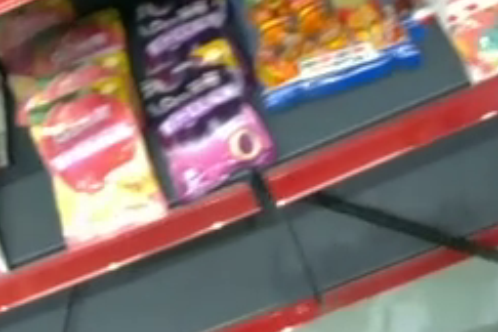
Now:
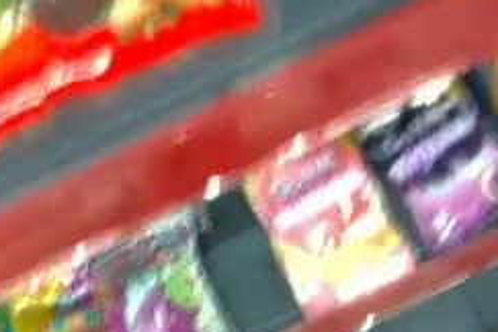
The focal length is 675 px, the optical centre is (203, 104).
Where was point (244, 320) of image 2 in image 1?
[15, 248]
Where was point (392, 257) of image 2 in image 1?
[147, 202]
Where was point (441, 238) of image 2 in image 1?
[189, 189]
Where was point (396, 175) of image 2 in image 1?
[165, 129]
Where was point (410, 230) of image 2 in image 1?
[165, 179]
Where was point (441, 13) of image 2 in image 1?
out of view
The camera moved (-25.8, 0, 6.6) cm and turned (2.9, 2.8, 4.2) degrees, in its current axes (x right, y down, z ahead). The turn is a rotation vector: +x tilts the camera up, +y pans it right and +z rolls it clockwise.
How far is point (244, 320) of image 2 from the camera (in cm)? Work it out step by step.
Same point in image 1: (15, 248)
Lens distortion: small
With the camera's turn undone = (15, 248) rotated by (-2.9, -2.8, -4.2) degrees = (-11, 302)
Disparity in x = -11 - 244 = -255 px
Pixels from centre = -11 - 203 = -214 px
Depth = (focal length * move right - pixels from centre * move ahead) / disparity = (675 * (-25.8) - (-214) * 6.6) / (-255) = (-17415 - (-1412.4)) / (-255) = -16002.6 / (-255) = 62.8 cm
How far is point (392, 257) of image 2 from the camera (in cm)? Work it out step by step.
Same point in image 1: (147, 202)
Lens distortion: small
With the camera's turn undone = (147, 202) rotated by (-2.9, -2.8, -4.2) degrees = (122, 243)
Disparity in x = 122 - 392 = -270 px
Pixels from centre = 122 - 203 = -81 px
Depth = (focal length * move right - pixels from centre * move ahead) / disparity = (675 * (-25.8) - (-81) * 6.6) / (-270) = (-17415 - (-534.6)) / (-270) = -16880.4 / (-270) = 62.5 cm
